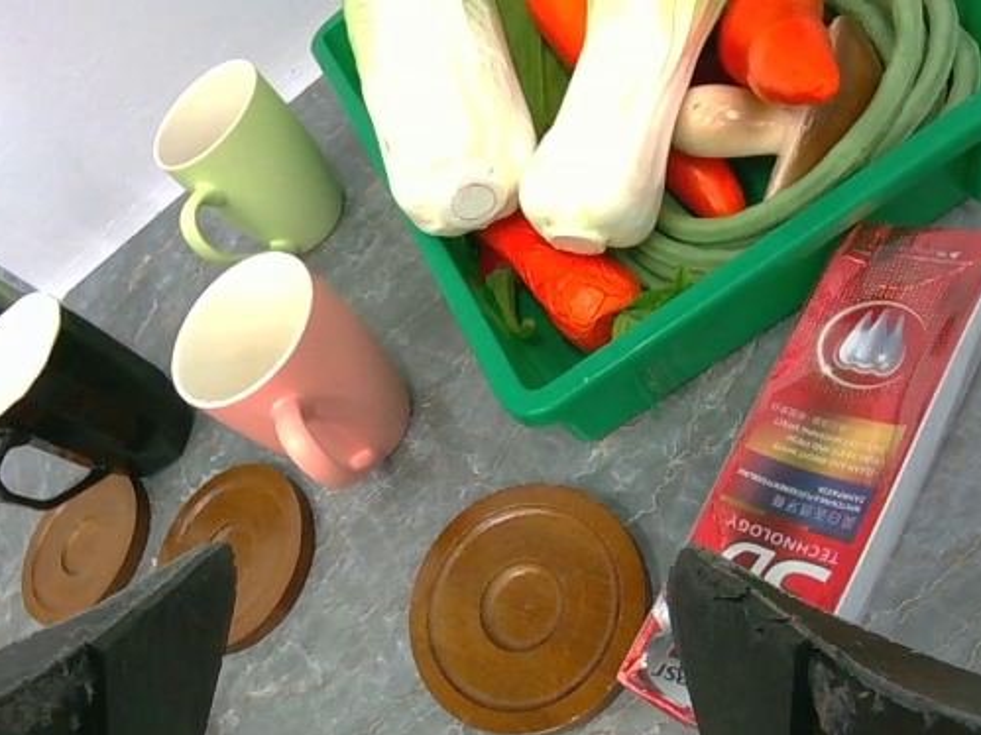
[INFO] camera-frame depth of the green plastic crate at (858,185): 270 millimeters
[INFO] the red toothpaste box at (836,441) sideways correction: Right: 132 millimeters
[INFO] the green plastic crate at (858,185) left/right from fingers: Right: 146 millimeters
